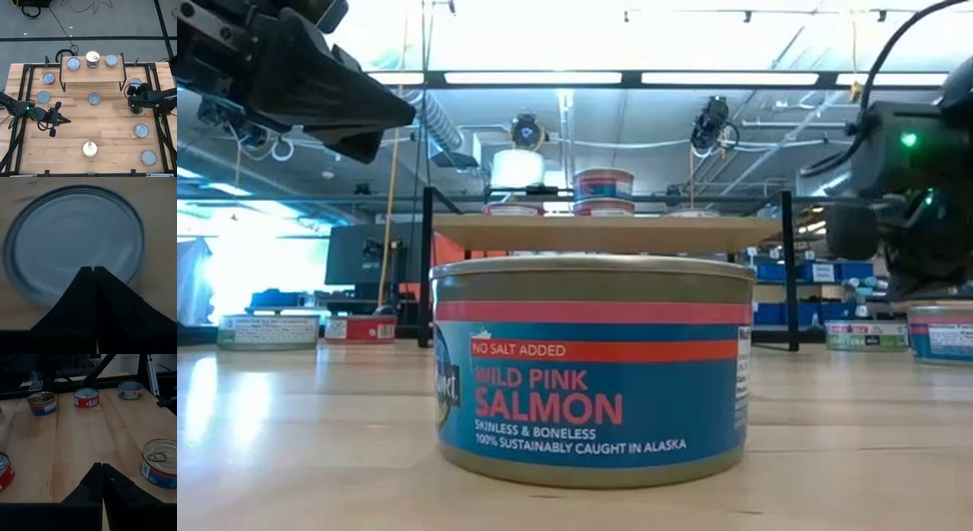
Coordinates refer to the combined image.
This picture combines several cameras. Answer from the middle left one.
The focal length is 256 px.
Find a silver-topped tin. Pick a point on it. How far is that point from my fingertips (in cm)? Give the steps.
Where the fingertips would meet: at (93, 275), depth ≈ 10.9 cm
Silver-topped tin: at (74, 242), depth ≈ 14.4 cm
Forward = object depth - fingertip depth = 14.4 - 10.9 = 3.5 cm
Right of the fingertips ≈ -0.7 cm
Down from the fingertips ≈ -1.2 cm
Total distance = sqrt(forward^2 + right^2 + down^2) = sqrt(3.5^2 + (-0.7)^2 + (-1.2)^2) = 3.8 cm
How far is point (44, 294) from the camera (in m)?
0.13
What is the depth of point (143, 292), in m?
0.15
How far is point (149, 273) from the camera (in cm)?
16.0
